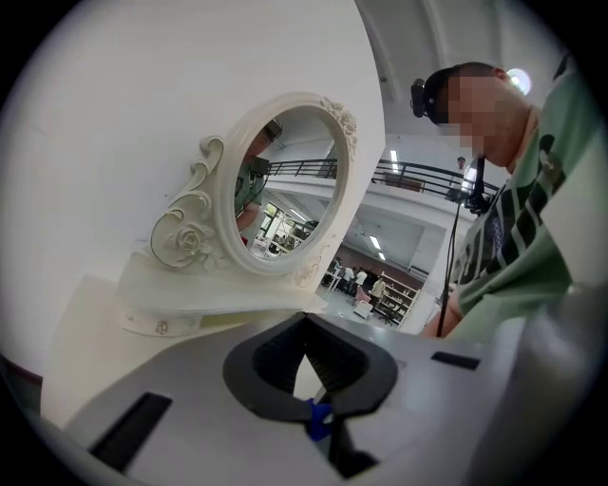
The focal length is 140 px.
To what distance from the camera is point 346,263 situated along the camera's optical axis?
5944 mm

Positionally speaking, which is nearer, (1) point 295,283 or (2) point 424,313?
(1) point 295,283

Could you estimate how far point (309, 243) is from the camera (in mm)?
650

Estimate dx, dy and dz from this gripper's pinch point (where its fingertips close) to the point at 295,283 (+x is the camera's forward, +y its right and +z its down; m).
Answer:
(0.540, -0.044, 0.140)

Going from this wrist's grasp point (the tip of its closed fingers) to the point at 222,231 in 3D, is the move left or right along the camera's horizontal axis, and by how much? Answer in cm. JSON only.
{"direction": "left", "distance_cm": 21.2}

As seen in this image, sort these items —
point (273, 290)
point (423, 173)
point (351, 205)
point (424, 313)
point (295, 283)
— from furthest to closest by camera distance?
point (423, 173)
point (424, 313)
point (351, 205)
point (295, 283)
point (273, 290)

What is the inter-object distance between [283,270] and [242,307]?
0.761 ft

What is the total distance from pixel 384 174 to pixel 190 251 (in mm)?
3733

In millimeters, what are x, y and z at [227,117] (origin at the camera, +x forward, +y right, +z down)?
(271, -194, -318)

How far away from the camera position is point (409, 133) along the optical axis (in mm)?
2841

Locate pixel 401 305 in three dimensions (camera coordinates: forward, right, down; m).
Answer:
(4.518, 3.663, 2.384)

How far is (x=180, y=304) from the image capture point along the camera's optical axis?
0.22 metres

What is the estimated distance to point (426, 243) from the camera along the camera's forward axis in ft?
9.29

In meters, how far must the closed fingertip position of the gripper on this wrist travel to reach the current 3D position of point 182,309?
0.27

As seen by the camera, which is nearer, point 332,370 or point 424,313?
point 332,370

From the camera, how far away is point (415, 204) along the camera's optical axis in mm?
2198

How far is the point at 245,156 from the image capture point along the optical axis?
1.076 feet

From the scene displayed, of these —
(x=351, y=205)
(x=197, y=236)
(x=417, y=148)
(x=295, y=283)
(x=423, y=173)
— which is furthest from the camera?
(x=417, y=148)

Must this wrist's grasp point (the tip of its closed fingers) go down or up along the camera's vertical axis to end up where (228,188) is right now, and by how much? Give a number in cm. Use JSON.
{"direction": "up", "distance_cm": 17.9}

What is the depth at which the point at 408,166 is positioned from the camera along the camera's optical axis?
266.3cm

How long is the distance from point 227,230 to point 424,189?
330.3cm

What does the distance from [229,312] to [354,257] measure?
237.86 inches

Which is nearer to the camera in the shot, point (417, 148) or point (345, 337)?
point (345, 337)

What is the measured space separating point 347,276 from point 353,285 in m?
0.45

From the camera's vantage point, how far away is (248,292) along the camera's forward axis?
1.411 feet

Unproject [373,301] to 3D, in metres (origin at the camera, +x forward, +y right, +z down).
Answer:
(5.075, 2.757, 2.348)

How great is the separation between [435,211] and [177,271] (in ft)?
10.37
